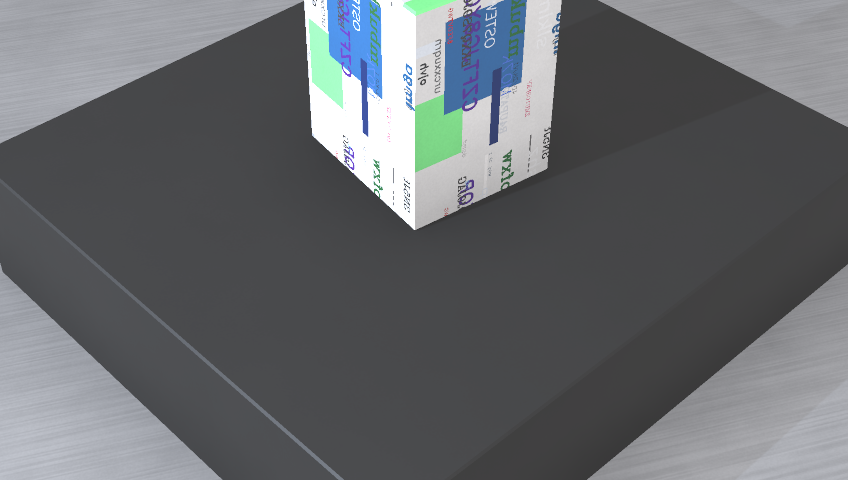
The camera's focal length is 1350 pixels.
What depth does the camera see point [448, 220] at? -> 48.0 centimeters.
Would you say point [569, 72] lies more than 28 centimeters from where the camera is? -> Yes.
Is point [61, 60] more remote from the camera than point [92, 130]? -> Yes.
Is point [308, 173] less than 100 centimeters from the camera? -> Yes.
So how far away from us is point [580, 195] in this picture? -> 49.1 centimeters.
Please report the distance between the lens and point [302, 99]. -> 53.4 centimeters.
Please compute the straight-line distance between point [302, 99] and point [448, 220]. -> 9.2 centimeters.
